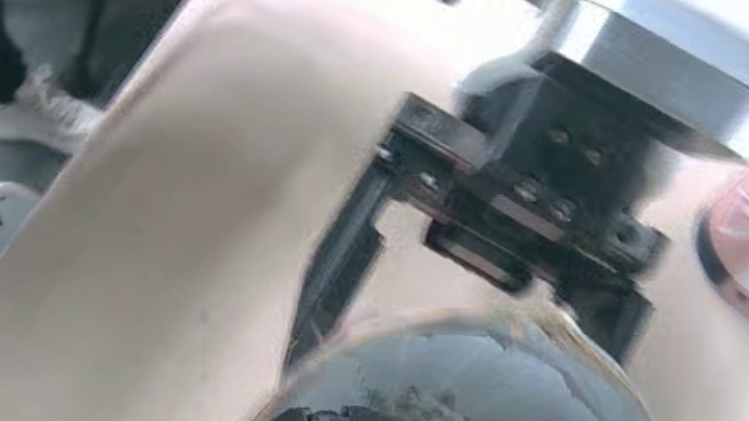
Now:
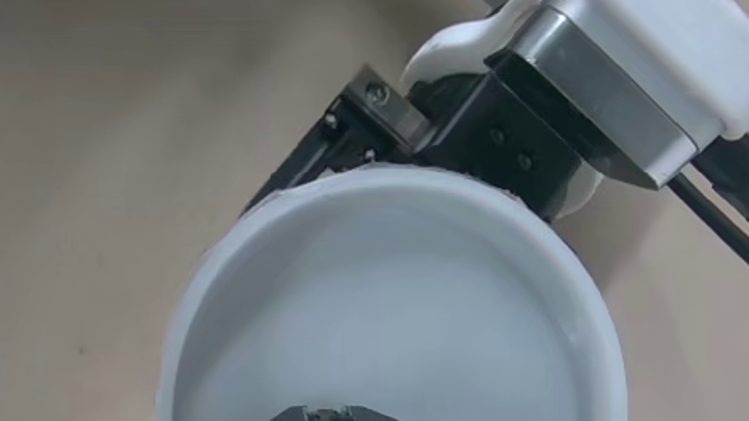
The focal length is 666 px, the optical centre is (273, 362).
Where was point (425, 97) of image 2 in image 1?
moved
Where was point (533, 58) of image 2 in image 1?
moved
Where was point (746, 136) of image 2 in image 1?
moved
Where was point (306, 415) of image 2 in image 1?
on the gripper
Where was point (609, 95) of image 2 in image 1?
moved
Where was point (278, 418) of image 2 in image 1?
on the gripper
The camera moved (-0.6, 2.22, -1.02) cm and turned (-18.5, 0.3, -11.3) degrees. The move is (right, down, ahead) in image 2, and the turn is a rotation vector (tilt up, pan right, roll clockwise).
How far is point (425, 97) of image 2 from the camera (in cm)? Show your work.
Same point in image 1: it moved, so can't triangulate
Estimated depth: about 17.9 cm
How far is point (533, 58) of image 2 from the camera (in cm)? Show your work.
Same point in image 1: it moved, so can't triangulate
Estimated depth: about 11.6 cm
